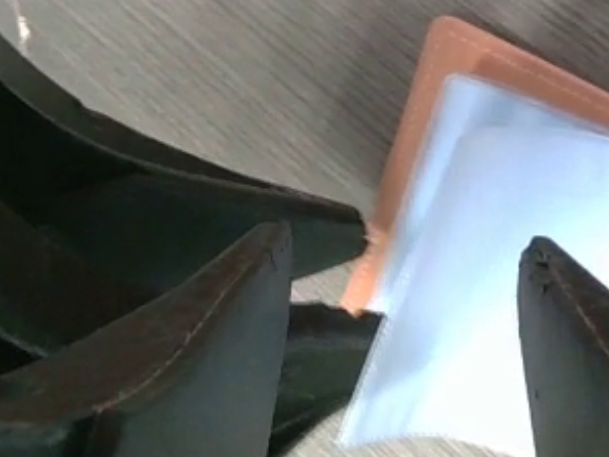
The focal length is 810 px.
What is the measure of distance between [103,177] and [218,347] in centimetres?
8.3

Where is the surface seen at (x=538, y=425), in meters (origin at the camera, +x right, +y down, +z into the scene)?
(0.037, 0.031, 0.127)

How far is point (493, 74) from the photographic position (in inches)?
7.40

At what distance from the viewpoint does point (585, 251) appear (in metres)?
0.188

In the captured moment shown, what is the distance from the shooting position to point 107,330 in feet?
0.331

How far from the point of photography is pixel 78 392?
0.263 feet

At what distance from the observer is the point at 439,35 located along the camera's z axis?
19.5 cm

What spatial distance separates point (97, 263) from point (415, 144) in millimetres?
84

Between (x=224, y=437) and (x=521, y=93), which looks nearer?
(x=224, y=437)

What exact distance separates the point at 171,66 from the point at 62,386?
0.190 m

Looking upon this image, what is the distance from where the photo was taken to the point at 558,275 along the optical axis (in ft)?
0.380

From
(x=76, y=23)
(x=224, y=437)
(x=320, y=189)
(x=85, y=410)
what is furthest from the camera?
(x=76, y=23)

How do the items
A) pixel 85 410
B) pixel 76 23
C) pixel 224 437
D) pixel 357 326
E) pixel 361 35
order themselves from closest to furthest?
pixel 85 410 → pixel 224 437 → pixel 357 326 → pixel 361 35 → pixel 76 23

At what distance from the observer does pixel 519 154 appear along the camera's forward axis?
18.9cm

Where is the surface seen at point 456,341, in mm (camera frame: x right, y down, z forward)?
(41, 30, 217)

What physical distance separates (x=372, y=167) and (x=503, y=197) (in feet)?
0.141

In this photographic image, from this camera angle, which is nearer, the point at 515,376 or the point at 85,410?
the point at 85,410

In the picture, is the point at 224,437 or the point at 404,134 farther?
the point at 404,134

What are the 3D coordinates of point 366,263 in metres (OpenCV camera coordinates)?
(0.018, 0.010, 0.235)

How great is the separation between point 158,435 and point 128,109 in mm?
212

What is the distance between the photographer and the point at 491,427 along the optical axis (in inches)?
8.98

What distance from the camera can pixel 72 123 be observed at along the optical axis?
0.561ft
